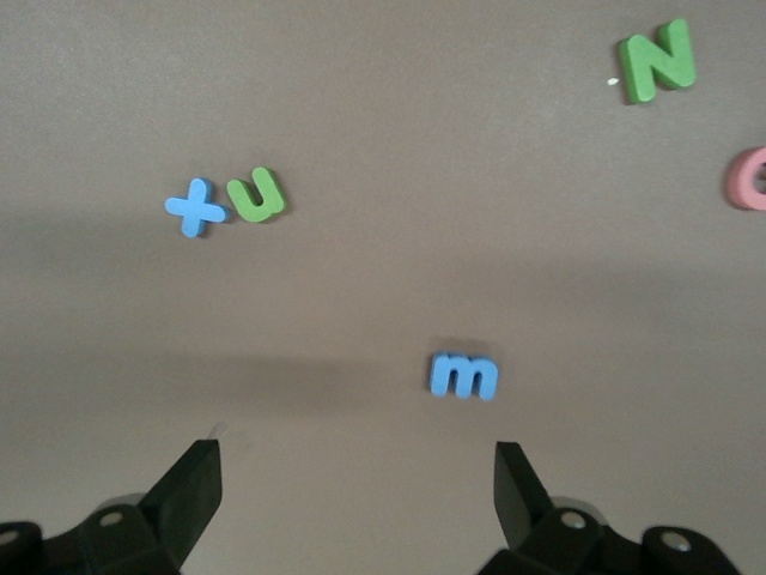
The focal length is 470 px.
Tell me whether the blue cross-shaped letter near 195,210 sits left of the fingers.
1. No
2. Yes
-> 2
Which side of the fingers is the green n-shaped letter near 666,62 on, and how far over?
1. left: 14.6 cm
2. right: 14.6 cm
-> 2
After a 20 cm push forward along its pointing axis, is the end effector still shy of the blue cross-shaped letter near 195,210?
1. Yes
2. No
-> 2
Determine the axial distance between the fingertips and the green n-shaped letter near 666,62.
1. 12.1 cm
2. 7.4 cm
-> 2
